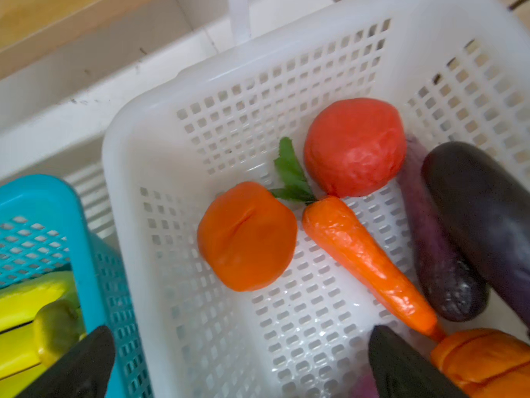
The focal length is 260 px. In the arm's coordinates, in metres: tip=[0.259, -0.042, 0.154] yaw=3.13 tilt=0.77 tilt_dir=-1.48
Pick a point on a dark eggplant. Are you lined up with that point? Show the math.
Dark eggplant: at (510, 239)
Going straight down, the gripper lands at: (255, 303)
Offset right in the image ≈ 0.146 m
Offset up in the image ≈ 0.039 m
Image right, in the arm's axes = (cos(yaw), sin(yaw)) = (cos(3.13), sin(3.13)) = (-1.000, 0.012)
Image up, in the arm's axes = (-sin(yaw), cos(yaw)) = (-0.012, -1.000)
Move = offset right × image right + offset up × image up = 0.146 × (-1.000, 0.012) + 0.039 × (-0.012, -1.000) = (-0.146, -0.037) m
Goal = tip + move = (0.259, -0.042) + (-0.146, -0.037) = (0.113, -0.079) m
Length of the move = √((-0.146)² + (-0.037)²) = 0.151 m
Lined up (within 0.02 m)? 0.151 ≥ 0.02, so no
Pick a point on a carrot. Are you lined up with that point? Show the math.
Carrot: at (332, 225)
Going straight down, the gripper lands at: (255, 303)
Offset right in the image ≈ 0.061 m
Offset up in the image ≈ 0.057 m
Image right, in the arm's axes = (cos(yaw), sin(yaw)) = (cos(3.13), sin(3.13)) = (-1.000, 0.012)
Image up, in the arm's axes = (-sin(yaw), cos(yaw)) = (-0.012, -1.000)
Move = offset right × image right + offset up × image up = 0.061 × (-1.000, 0.012) + 0.057 × (-0.012, -1.000) = (-0.062, -0.056) m
Goal = tip + move = (0.259, -0.042) + (-0.062, -0.056) = (0.197, -0.098) m
Length of the move = √((-0.062)² + (-0.056)²) = 0.084 m
Lined up (within 0.02 m)? 0.084 ≥ 0.02, so no
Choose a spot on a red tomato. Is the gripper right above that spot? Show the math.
Red tomato: at (355, 141)
Going straight down, the gripper lands at: (255, 303)
Offset right in the image ≈ 0.075 m
Offset up in the image ≈ 0.106 m
Image right, in the arm's axes = (cos(yaw), sin(yaw)) = (cos(3.13), sin(3.13)) = (-1.000, 0.012)
Image up, in the arm's axes = (-sin(yaw), cos(yaw)) = (-0.012, -1.000)
Move = offset right × image right + offset up × image up = 0.075 × (-1.000, 0.012) + 0.106 × (-0.012, -1.000) = (-0.076, -0.105) m
Goal = tip + move = (0.259, -0.042) + (-0.076, -0.105) = (0.183, -0.147) m
Length of the move = √((-0.076)² + (-0.105)²) = 0.130 m
Lined up (within 0.02 m)? 0.130 ≥ 0.02, so no
